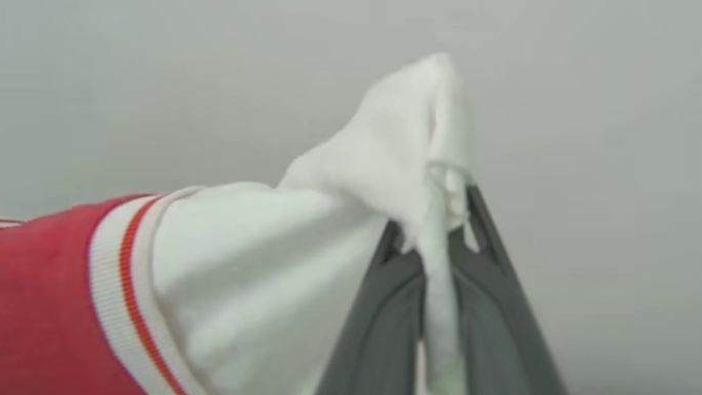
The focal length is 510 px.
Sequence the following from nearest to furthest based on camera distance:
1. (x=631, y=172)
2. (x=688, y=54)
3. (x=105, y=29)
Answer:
1. (x=688, y=54)
2. (x=631, y=172)
3. (x=105, y=29)

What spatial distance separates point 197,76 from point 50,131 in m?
0.206

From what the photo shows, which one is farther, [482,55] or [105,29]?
[105,29]

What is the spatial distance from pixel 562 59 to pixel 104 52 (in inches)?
18.38

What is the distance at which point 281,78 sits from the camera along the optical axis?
1.711ft

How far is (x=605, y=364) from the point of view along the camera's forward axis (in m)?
0.592

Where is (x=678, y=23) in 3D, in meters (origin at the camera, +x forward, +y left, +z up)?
(0.398, -0.291, 0.156)

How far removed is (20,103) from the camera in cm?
61.5

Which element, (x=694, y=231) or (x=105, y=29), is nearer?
(x=694, y=231)

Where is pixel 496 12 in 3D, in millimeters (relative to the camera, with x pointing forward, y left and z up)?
(436, -132, 170)

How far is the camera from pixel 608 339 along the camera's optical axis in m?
0.577

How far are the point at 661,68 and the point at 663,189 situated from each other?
0.428 feet

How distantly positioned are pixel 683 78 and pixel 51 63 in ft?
2.133

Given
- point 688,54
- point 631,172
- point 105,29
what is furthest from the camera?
point 105,29

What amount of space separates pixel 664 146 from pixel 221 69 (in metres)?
0.456

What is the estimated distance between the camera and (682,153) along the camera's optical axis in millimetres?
454

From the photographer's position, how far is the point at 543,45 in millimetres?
439

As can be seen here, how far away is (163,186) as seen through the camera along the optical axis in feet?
2.046

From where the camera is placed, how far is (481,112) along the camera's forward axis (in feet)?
1.594

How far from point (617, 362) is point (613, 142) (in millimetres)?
288

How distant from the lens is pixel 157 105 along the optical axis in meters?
0.572

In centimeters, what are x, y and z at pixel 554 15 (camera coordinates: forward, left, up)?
(42.3, -18.4, 16.5)

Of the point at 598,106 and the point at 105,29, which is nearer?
the point at 598,106
